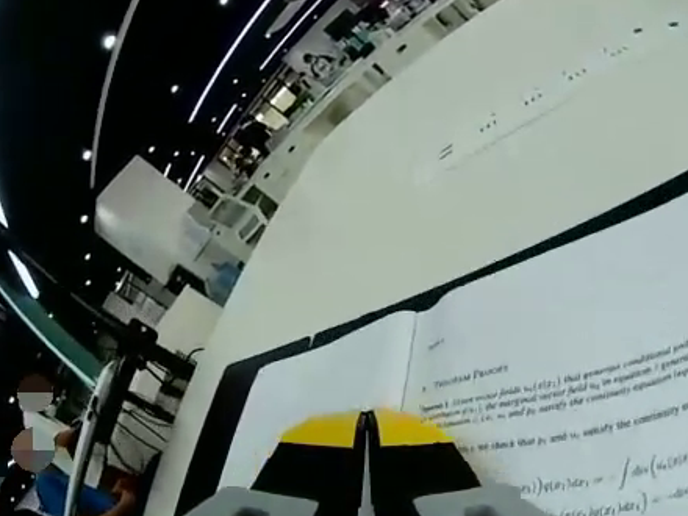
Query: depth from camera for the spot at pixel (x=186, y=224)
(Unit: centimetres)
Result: I'd estimate 375.3 centimetres.
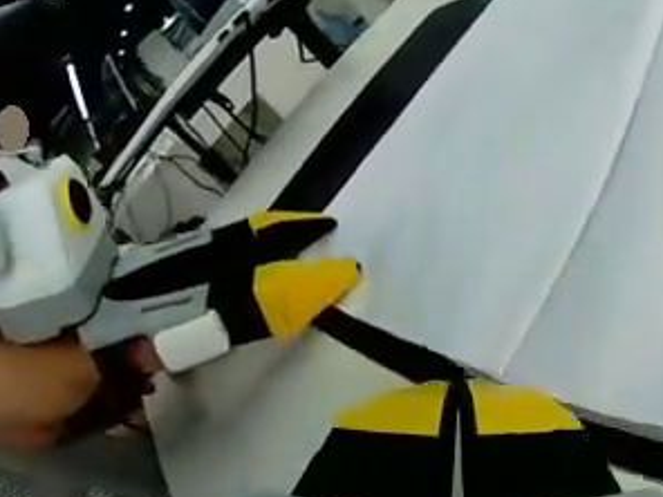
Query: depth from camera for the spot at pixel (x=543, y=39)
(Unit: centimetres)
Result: I'd estimate 22.1 centimetres.
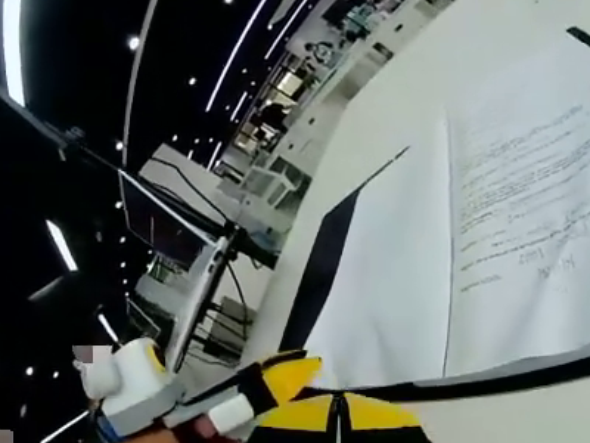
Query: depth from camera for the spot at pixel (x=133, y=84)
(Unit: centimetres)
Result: I'd estimate 293.7 centimetres.
